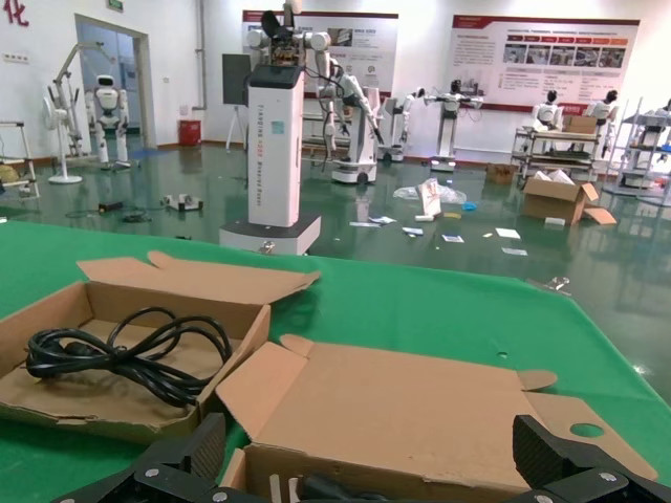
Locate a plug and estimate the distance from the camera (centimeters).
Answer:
(326, 487), 25.9 centimeters

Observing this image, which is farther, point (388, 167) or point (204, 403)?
point (388, 167)

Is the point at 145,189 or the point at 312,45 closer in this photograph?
the point at 312,45

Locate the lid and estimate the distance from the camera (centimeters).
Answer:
(388, 410), 36.5 centimeters

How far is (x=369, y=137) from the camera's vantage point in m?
5.630

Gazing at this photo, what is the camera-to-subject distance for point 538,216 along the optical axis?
454.5cm

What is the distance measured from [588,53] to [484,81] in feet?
4.906

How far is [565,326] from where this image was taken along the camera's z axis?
1.969 feet

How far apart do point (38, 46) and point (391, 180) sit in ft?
15.762

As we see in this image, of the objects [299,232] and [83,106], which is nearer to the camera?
[299,232]

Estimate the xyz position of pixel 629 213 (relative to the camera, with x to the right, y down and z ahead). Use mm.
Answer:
(3565, -498, 4965)

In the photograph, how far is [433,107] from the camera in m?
6.606

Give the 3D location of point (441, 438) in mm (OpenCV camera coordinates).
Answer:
(84, 150, 331)

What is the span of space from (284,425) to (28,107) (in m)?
6.251

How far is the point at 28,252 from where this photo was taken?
73.7 centimetres

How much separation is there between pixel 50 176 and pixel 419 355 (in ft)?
19.760

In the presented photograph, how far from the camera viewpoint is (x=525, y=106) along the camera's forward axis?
6390mm

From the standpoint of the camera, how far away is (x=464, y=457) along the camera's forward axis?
0.312m

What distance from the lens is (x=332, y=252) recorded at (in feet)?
10.294
